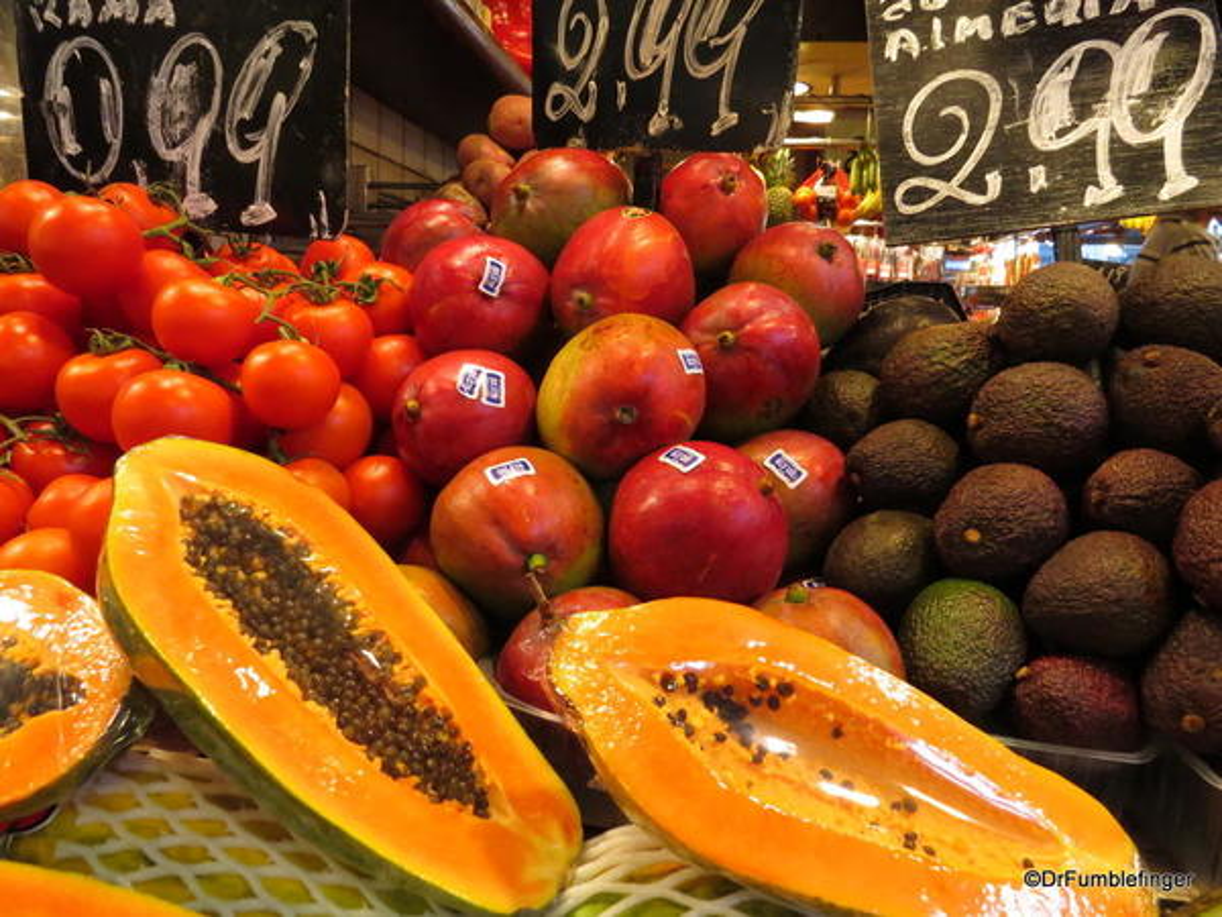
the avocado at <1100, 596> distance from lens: 57.8 cm
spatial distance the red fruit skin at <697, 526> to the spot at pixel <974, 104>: 45.8 cm
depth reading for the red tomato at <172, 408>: 60.1 cm
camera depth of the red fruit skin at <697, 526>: 60.5 cm
